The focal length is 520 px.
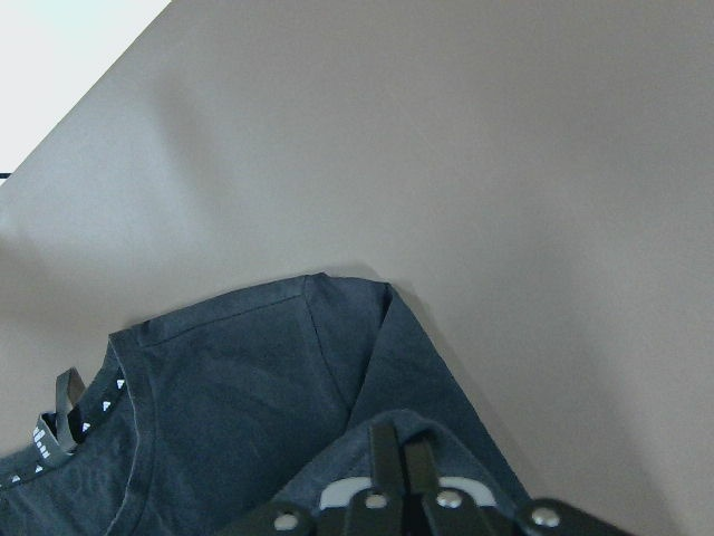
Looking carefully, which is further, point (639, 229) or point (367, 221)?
point (367, 221)

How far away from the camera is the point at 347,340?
29.2 centimetres

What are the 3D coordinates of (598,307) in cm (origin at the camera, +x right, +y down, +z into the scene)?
(12.2, 2.1, 26.3)

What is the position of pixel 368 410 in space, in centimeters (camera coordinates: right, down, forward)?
(0.6, 7.8, 27.9)

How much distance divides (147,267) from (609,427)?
0.29m

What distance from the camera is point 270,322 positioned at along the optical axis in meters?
0.30

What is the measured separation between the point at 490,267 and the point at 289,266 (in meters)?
0.12

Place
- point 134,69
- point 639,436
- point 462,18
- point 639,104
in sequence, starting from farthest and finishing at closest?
point 134,69 > point 462,18 > point 639,104 > point 639,436

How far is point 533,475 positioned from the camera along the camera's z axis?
0.854ft

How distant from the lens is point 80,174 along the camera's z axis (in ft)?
1.23

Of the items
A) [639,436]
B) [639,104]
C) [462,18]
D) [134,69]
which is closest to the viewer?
[639,436]

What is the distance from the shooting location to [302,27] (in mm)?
327

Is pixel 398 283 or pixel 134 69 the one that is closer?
pixel 398 283

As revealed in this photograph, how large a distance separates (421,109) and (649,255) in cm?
15.1

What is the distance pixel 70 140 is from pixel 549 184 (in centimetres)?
33.8

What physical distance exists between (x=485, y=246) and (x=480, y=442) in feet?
0.34

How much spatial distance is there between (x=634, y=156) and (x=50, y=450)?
15.76 inches

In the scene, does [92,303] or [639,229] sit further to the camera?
[92,303]

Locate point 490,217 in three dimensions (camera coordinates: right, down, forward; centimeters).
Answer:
(7.5, -2.8, 29.3)

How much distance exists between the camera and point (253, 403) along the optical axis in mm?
296

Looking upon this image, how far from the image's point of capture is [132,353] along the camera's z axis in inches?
12.53

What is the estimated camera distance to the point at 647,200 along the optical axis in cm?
26.8

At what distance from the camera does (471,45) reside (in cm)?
30.8
